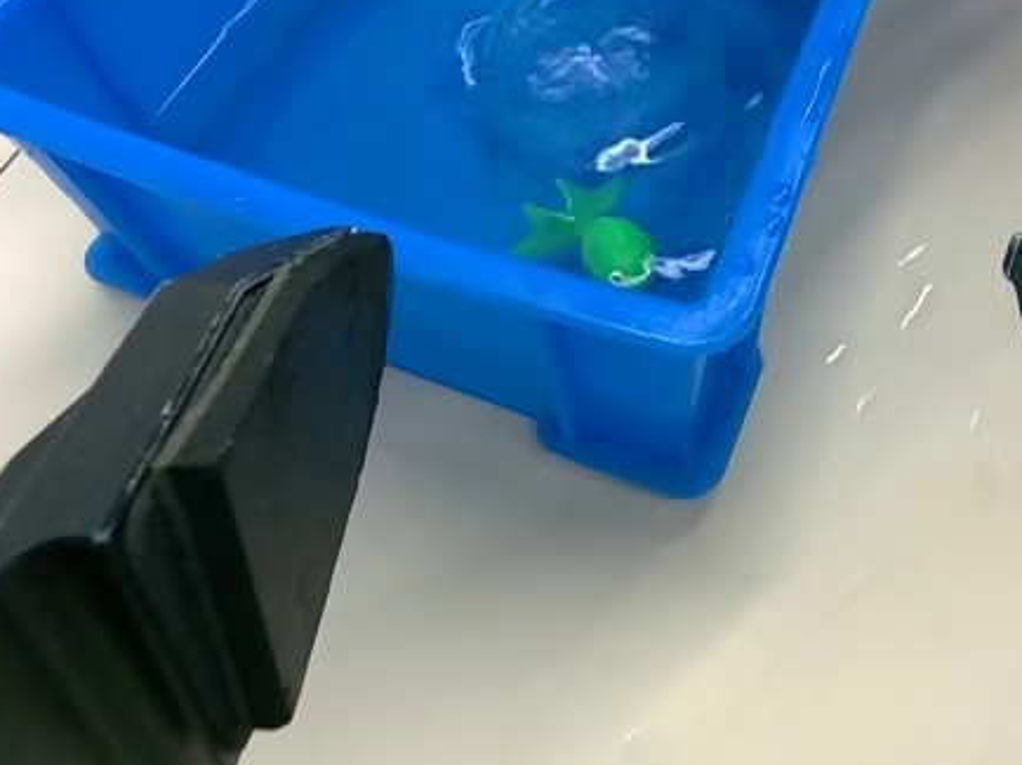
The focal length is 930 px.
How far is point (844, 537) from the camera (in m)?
0.227
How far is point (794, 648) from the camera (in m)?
0.215
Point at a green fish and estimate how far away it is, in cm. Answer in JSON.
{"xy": [615, 245], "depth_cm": 24.0}
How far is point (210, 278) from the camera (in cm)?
7.4
